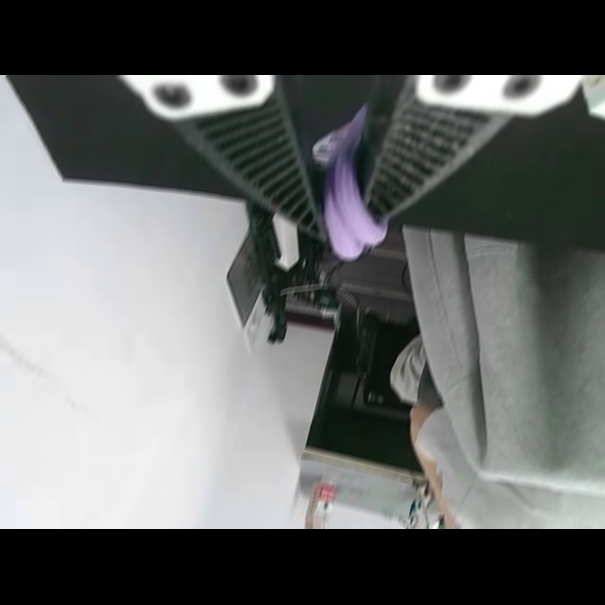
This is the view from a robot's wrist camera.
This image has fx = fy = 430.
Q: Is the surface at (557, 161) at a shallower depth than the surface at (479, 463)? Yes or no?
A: yes
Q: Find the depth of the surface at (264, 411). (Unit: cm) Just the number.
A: 179.7
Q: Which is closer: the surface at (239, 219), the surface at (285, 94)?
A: surface at (285, 94)
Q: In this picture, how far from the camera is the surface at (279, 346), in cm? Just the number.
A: 196.6
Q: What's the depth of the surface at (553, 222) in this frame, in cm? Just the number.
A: 48.5
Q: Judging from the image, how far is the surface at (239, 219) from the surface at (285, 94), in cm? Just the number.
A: 129.2
